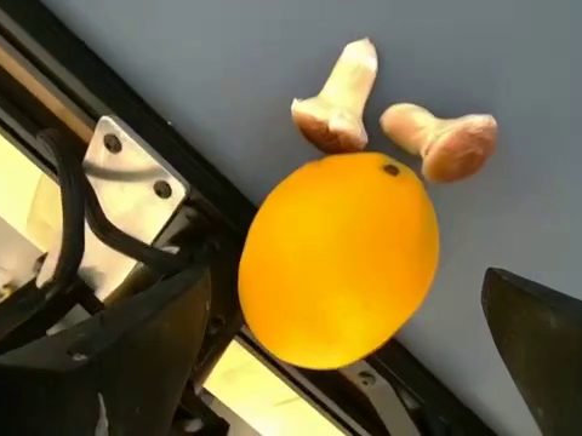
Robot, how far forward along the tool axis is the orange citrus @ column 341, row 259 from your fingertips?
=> 0.010 m
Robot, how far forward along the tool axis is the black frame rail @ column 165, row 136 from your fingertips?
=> 0.100 m
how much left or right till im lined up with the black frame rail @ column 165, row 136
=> 0.078 m to the left
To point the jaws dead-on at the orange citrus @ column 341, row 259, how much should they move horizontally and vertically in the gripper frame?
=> 0.002 m to the right, then 0.005 m up
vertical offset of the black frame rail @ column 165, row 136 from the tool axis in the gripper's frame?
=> 0.029 m up
